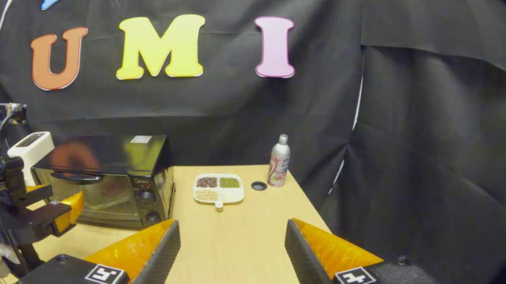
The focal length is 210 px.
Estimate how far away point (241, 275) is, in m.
0.35
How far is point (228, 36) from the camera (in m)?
0.70
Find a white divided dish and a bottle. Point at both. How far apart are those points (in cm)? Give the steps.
White divided dish: pixel (229, 194), depth ~ 61.8 cm
Bottle: pixel (279, 157), depth ~ 63.5 cm
Offset in the image plane ~ 19.6 cm
Depth offset = 63.5 - 61.8 = 1.7 cm
Total distance = sqrt(offset in the image plane**2 + depth offset**2) = sqrt(19.6**2 + 1.7**2) = 19.7 cm
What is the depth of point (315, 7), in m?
0.67
